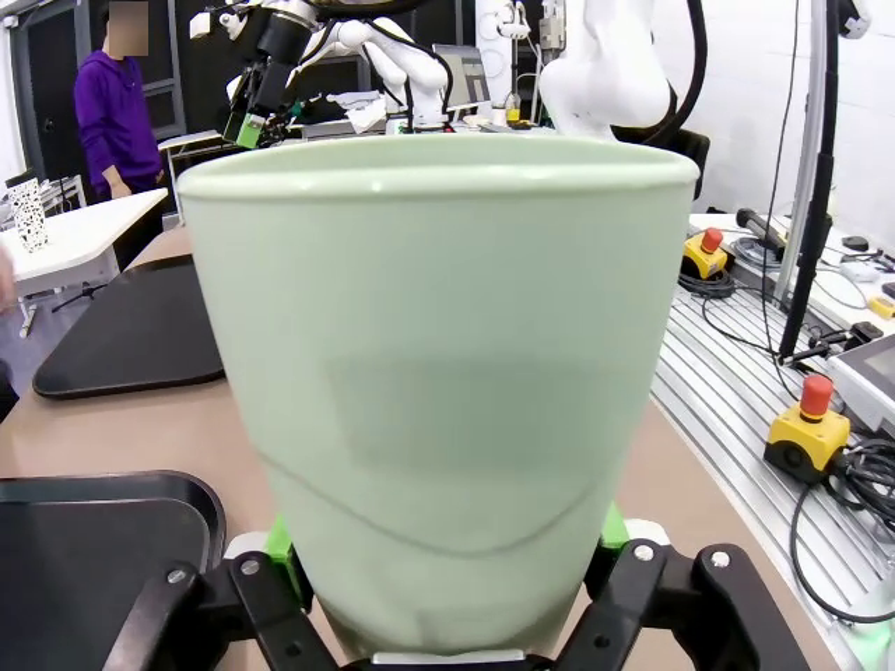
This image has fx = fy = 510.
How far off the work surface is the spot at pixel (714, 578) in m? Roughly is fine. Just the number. 0.15
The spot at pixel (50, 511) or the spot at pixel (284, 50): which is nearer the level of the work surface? spot at pixel (50, 511)
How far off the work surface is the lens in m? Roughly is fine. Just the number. 0.24
